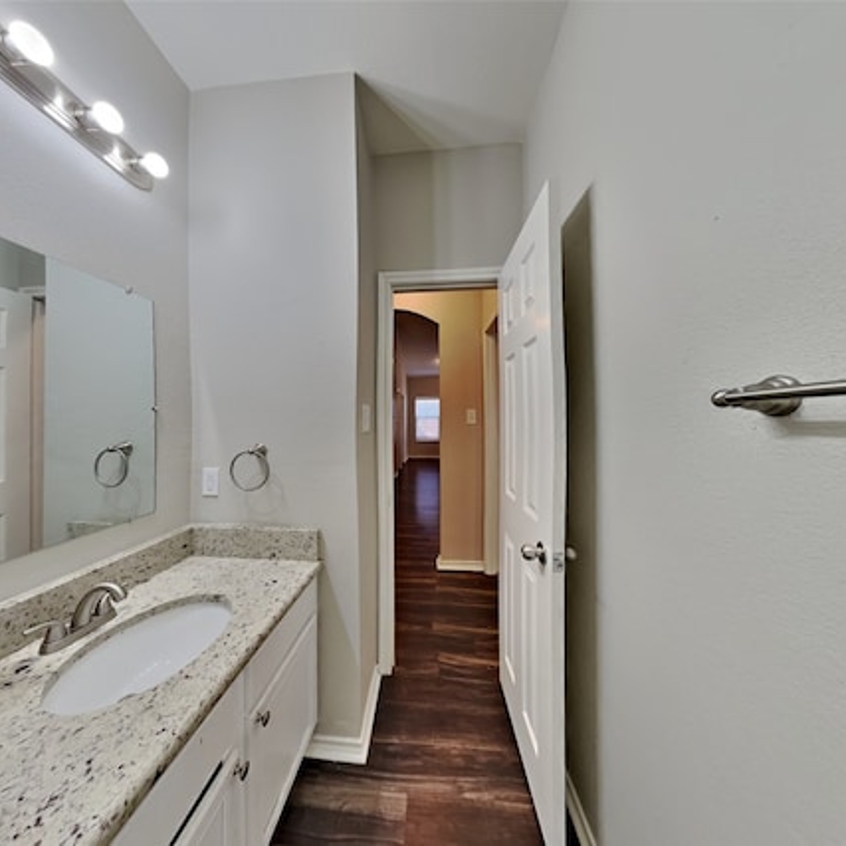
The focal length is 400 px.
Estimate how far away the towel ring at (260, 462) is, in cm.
153.1
